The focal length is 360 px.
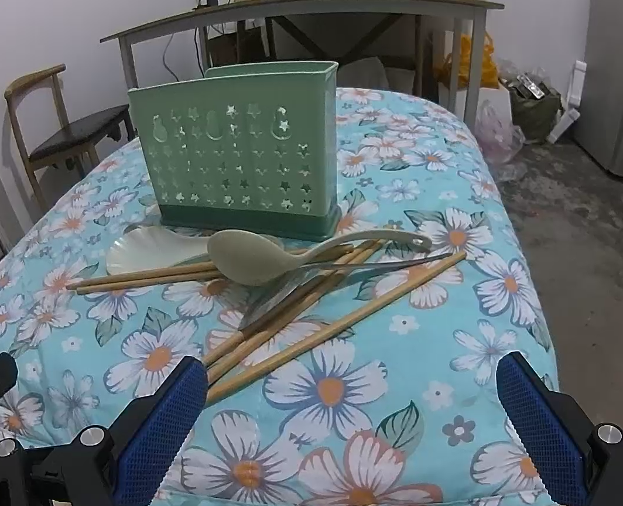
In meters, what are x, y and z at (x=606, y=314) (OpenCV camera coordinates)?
(0.840, 0.177, 0.767)

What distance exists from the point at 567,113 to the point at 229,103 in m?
2.112

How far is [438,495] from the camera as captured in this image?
14.7cm

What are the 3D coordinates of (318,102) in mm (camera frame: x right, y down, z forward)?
(3, -106, 238)

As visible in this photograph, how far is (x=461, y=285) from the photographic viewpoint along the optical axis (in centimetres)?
24.4

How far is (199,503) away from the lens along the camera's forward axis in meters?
0.158

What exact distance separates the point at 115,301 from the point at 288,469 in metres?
0.189

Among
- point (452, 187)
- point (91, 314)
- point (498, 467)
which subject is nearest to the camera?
point (498, 467)

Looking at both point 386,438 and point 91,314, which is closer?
point 386,438

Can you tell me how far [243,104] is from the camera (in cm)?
25.2

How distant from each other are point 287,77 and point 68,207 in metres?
0.362

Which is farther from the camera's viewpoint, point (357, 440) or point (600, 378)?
point (600, 378)

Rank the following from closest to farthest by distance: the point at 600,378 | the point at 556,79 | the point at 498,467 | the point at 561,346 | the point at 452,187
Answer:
the point at 498,467 < the point at 452,187 < the point at 600,378 < the point at 561,346 < the point at 556,79

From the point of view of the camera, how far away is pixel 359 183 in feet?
1.223

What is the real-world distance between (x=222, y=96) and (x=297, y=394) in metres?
0.215

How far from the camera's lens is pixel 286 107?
0.245m

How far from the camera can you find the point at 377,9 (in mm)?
732

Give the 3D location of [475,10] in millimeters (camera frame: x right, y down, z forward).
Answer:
(372, -590, 655)

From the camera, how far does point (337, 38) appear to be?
1653 millimetres

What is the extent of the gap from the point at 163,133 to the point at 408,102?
0.455 metres

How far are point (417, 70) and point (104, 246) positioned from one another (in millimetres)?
1433

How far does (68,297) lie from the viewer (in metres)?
0.267

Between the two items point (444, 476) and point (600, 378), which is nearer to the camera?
point (444, 476)
